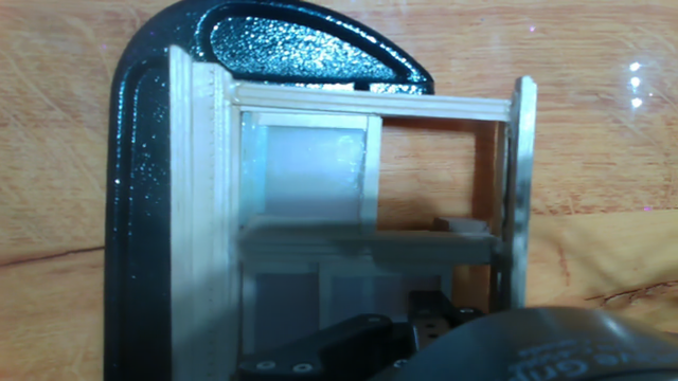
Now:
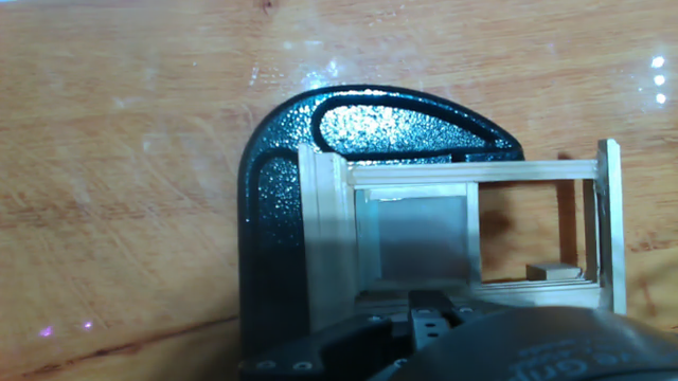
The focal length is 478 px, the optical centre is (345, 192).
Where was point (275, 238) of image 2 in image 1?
[151, 160]
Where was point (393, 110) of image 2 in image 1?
[297, 27]
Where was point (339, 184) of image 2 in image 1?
[220, 102]
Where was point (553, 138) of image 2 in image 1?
[477, 82]
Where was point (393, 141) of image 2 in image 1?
[294, 63]
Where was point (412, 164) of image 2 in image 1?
[309, 88]
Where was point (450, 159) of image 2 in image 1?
[352, 86]
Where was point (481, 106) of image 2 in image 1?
[401, 38]
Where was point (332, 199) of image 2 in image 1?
[209, 118]
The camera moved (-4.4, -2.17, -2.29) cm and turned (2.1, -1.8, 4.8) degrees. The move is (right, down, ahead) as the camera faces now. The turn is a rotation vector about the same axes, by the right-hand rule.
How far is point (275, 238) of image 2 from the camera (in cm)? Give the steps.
Match in image 1: (151, 160)
Lens distortion: small
Without the rotation = (151, 160) rotated by (-2.1, 1.8, -4.8) degrees = (167, 193)
Disparity in x = 167 - 275 = -108 px
Pixels from centre = 167 - 345 = -178 px
Depth = (focal length × move right - pixels from centre × move ahead) / disparity = (478 × (-4.4) - (-178) × (-2.29)) / (-108) = (-2103.2 - 407.62) / (-108) = -2510.82 / (-108) = 23.2 cm
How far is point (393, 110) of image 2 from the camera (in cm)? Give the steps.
Match in image 1: (297, 27)
Lens distortion: small
Without the rotation = (297, 27) rotated by (-2.1, 1.8, -4.8) degrees = (300, 51)
Disparity in x = 300 - 393 = -93 px
Pixels from centre = 300 - 345 = -45 px
Depth = (focal length × move right - pixels from centre × move ahead) / disparity = (478 × (-4.4) - (-45) × (-2.29)) / (-93) = (-2103.2 - 103.05) / (-93) = -2206.25 / (-93) = 23.7 cm
